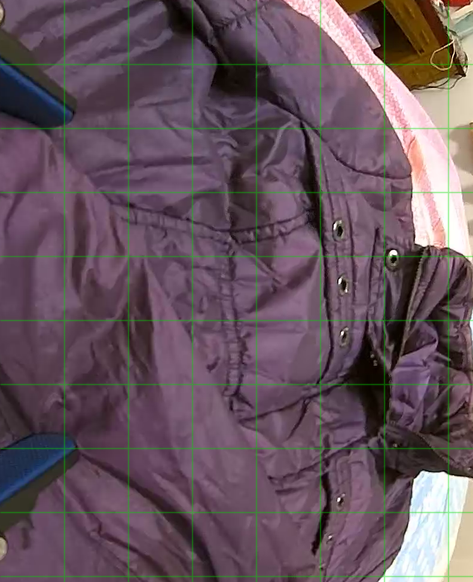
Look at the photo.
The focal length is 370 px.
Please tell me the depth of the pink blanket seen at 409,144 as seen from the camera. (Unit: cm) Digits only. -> 42.7
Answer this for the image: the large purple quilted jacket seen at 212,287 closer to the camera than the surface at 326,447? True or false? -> true
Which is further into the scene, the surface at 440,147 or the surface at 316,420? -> surface at 440,147
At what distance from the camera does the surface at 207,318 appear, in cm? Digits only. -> 14.9
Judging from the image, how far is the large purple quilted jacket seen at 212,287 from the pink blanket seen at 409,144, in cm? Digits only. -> 41.6
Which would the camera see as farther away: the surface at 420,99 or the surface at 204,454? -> surface at 420,99
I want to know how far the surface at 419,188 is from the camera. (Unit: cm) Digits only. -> 42.6
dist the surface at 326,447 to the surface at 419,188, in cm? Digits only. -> 37.3
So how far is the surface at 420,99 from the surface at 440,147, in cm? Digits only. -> 148.9
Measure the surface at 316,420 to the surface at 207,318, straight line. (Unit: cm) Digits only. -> 9.9
